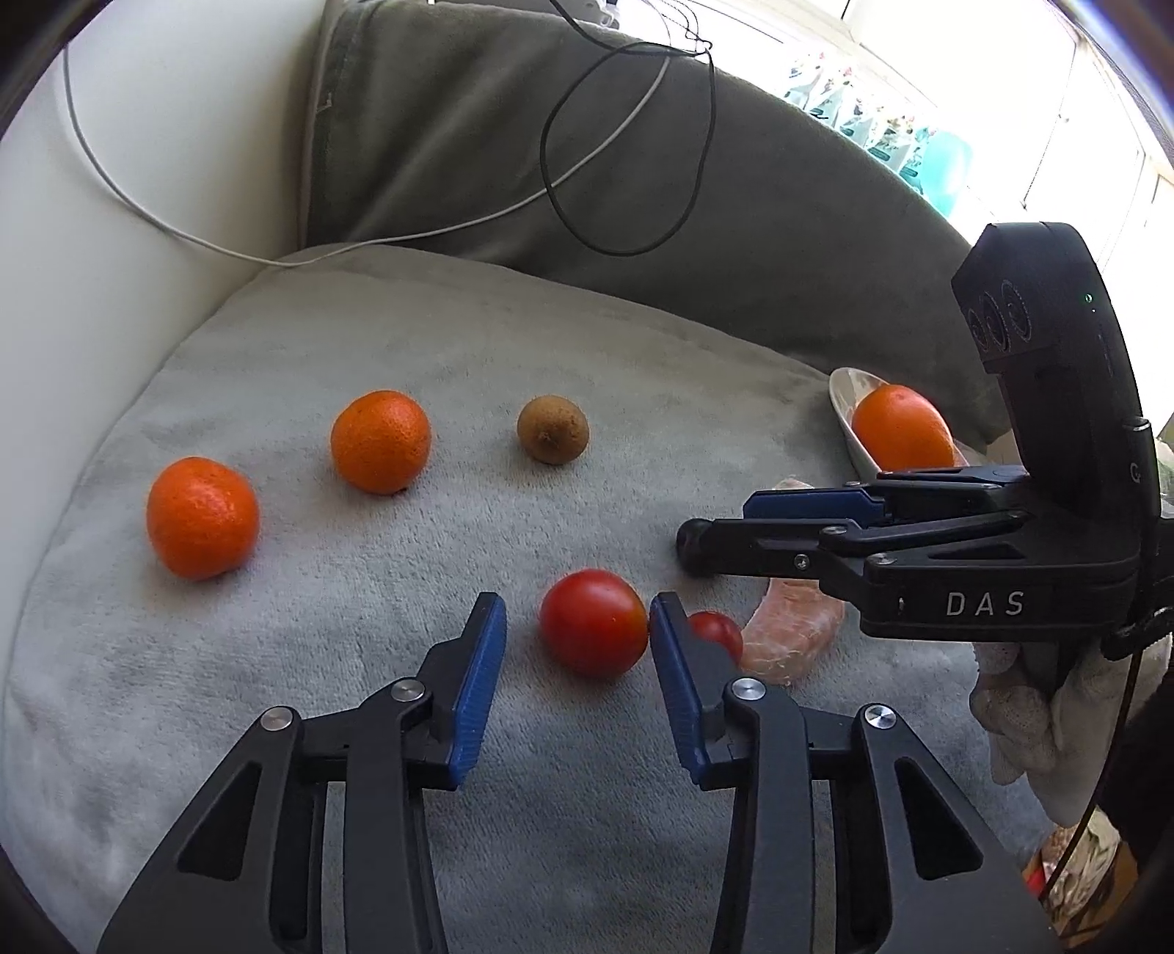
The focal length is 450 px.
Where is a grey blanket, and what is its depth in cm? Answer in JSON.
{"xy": [282, 636], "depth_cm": 10.6}
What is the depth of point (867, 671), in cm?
15.7
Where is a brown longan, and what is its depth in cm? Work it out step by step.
Location: (552, 429)
Edge pixels: (516, 430), (589, 430)
Size in pixels = 589 − 516 = 73 px
Real size ≈ 2.9 cm
Depth = focal length × real size / size in pixels = 450 × 2.9 / 73 = 17.9 cm
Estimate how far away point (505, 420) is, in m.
0.192
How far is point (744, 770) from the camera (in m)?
0.062
